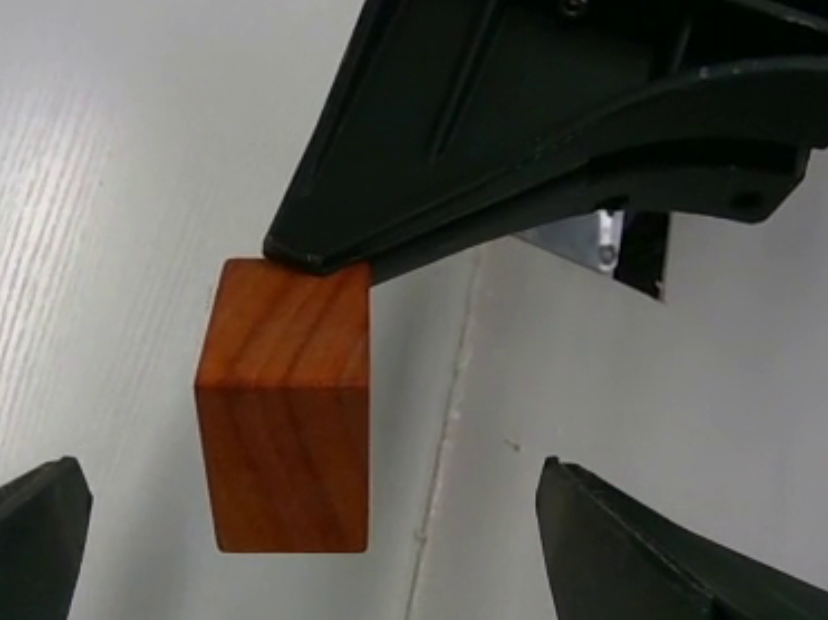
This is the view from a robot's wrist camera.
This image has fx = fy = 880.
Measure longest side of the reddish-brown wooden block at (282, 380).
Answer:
0.054 m
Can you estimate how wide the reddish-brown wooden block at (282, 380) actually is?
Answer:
0.029 m
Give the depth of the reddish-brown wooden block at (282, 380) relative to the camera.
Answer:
0.145 m
